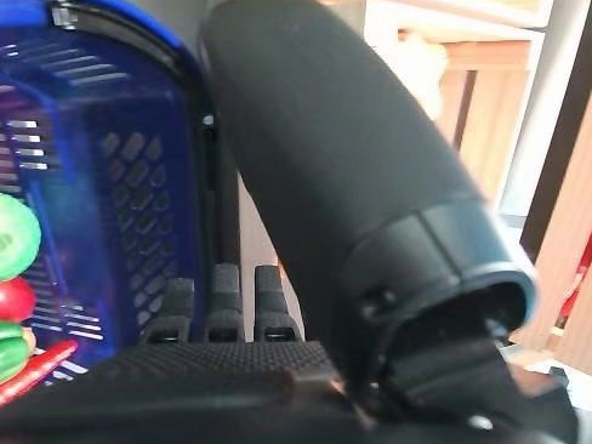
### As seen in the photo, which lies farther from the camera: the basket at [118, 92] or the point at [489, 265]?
the basket at [118, 92]

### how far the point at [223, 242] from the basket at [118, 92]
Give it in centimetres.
16.4 cm

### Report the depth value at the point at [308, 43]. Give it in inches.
2.9 in

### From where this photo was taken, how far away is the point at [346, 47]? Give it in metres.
0.073 m

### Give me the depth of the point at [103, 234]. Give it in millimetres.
405 mm

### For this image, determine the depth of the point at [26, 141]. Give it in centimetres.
35.6 cm

